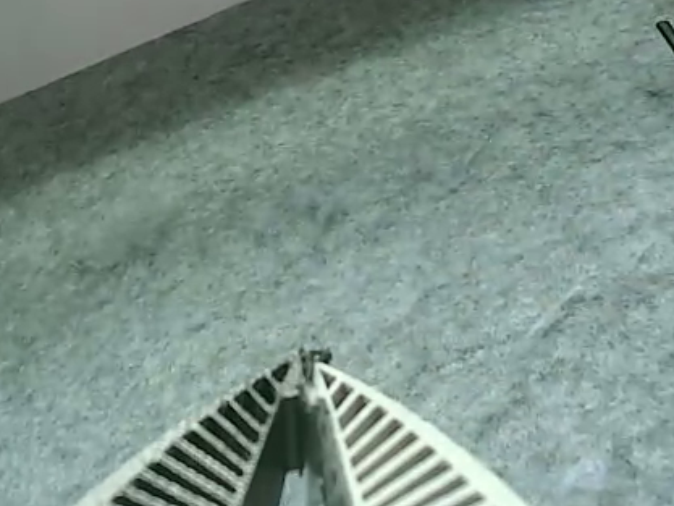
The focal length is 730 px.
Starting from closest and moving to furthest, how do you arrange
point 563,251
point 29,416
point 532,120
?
point 563,251
point 29,416
point 532,120

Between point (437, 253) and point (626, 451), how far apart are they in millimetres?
95

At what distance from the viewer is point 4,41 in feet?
1.39

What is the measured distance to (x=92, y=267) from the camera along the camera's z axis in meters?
0.32

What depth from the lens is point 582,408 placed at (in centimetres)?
21.2

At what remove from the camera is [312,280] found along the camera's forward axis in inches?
10.86

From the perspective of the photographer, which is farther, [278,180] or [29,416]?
[278,180]

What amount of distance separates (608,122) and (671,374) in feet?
0.37

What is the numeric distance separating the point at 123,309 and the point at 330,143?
115mm

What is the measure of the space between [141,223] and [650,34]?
0.772 ft

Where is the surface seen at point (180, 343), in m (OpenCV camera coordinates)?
(-0.059, 0.034, 0.275)

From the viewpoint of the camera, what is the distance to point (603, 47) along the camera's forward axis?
31.4cm

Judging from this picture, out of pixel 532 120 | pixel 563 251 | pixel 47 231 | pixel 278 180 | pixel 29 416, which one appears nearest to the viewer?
pixel 563 251

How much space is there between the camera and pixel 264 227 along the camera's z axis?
0.30 m

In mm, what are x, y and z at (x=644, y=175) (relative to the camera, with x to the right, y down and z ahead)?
(109, -28, 262)

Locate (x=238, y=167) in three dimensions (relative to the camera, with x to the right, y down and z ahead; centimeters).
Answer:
(-4.5, -3.9, 33.4)

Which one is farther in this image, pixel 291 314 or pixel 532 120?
pixel 532 120

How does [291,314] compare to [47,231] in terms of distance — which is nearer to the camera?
[291,314]

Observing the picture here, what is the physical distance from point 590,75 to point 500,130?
0.149ft

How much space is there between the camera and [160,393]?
10.28 inches

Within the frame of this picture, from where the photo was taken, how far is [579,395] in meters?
0.21

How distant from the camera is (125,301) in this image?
0.30 meters

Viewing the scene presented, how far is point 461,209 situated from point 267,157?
0.331 ft
